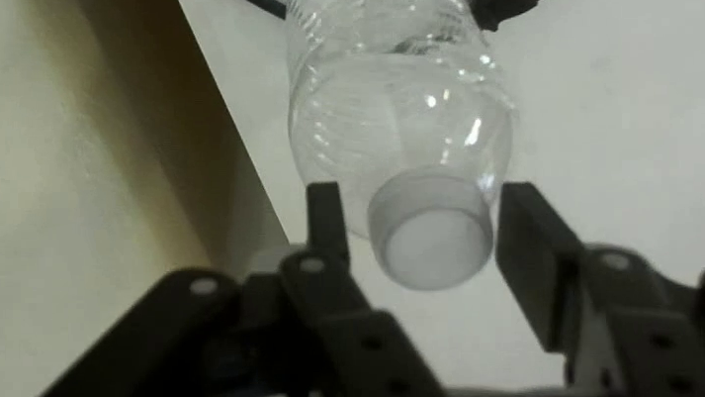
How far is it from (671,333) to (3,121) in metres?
0.271

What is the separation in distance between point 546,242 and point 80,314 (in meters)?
0.247

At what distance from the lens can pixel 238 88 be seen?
36.5 centimetres

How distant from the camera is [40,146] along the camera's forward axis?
0.314 meters

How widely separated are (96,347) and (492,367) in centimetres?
44.6

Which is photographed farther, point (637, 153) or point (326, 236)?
point (637, 153)

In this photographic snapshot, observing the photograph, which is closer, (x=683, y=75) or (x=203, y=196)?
(x=683, y=75)

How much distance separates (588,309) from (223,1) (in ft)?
0.850

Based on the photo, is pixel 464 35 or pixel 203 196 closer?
pixel 464 35

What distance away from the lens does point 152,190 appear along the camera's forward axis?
414 millimetres

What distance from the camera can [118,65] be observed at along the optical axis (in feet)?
1.278

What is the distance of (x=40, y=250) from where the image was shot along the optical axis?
302 millimetres

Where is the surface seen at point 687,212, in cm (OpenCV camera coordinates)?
(18.7, 0.7, 42.7)

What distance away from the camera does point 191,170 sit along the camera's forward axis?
1.522 ft

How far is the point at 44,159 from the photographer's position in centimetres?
31.6

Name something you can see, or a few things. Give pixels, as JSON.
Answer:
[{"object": "clear ribbed water bottle", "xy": [394, 87]}]

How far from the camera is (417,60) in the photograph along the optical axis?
0.637ft

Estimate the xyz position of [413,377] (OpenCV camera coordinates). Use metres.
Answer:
(0.007, 0.022, 0.093)
